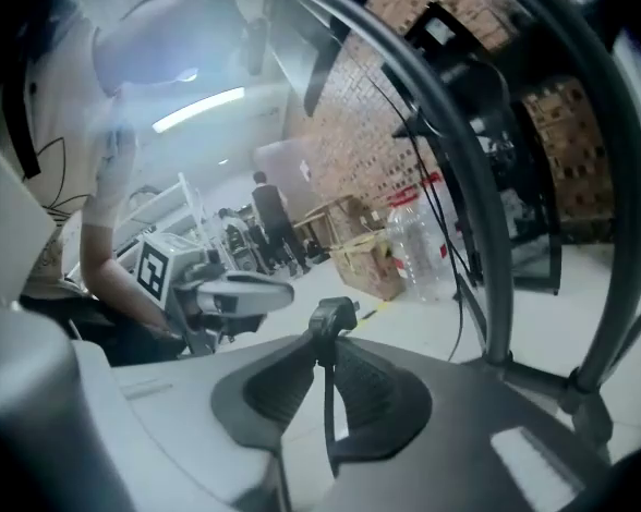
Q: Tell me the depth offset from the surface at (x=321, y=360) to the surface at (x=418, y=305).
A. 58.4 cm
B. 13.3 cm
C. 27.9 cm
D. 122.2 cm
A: A.
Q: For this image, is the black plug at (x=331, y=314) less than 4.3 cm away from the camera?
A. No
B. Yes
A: A.
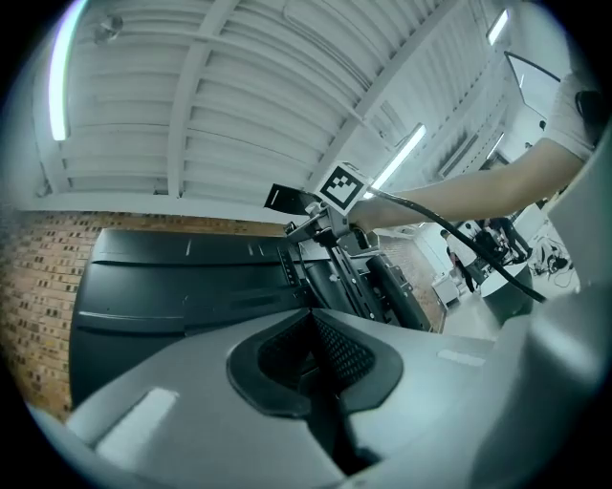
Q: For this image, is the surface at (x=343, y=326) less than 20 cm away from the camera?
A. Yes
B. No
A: A.
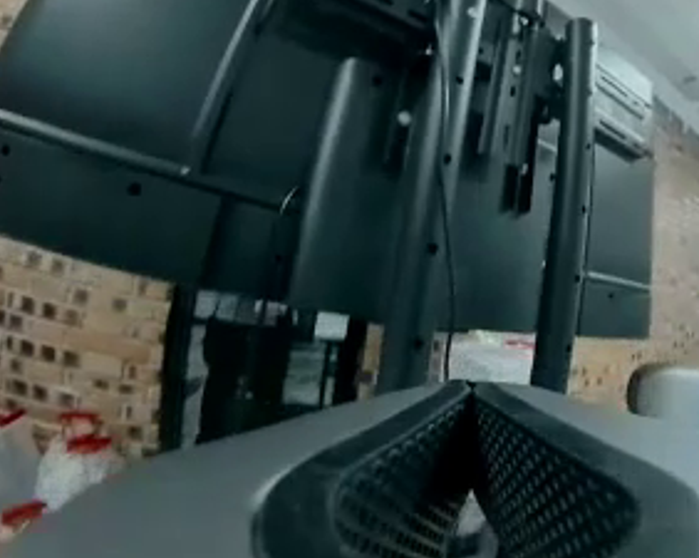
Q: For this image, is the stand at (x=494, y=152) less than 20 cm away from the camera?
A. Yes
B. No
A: B.
